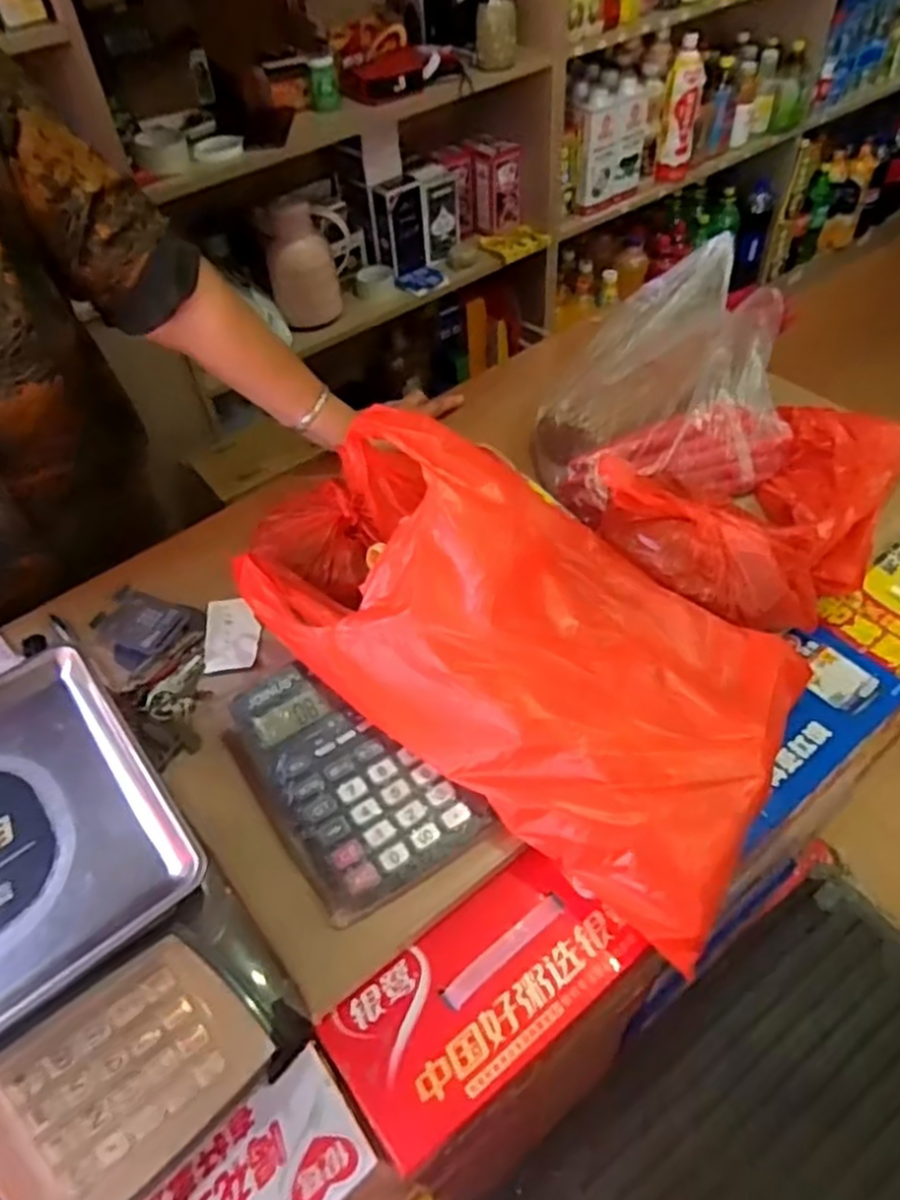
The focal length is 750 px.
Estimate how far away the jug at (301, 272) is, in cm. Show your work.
Endpoints: (287, 198), (314, 331)
Real size ≈ 27.9 cm
Size in the image = √((314 − 287)² + (331 − 198)²) = 136 px
Distance = focal length × real size / size in the image = 750 × 27.9 / 136 = 153.9 cm
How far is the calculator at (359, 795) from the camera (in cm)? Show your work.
Endpoints: (283, 666), (421, 882)
Real size ≈ 20.4 cm
Size in the image = √((421 − 283)² + (882 − 666)²) = 256 px
Distance = focal length × real size / size in the image = 750 × 20.4 / 256 = 59.8 cm
